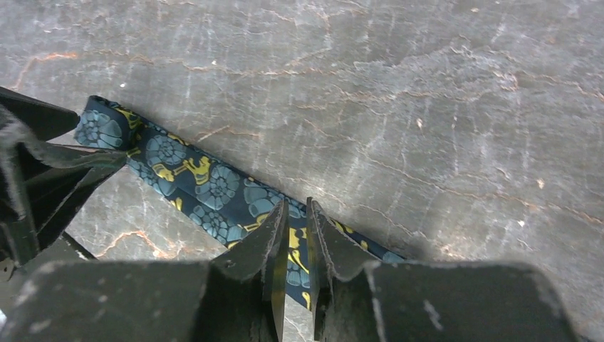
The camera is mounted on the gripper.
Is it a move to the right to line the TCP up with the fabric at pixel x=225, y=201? nope
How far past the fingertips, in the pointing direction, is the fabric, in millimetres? 46 millimeters along the approach axis.
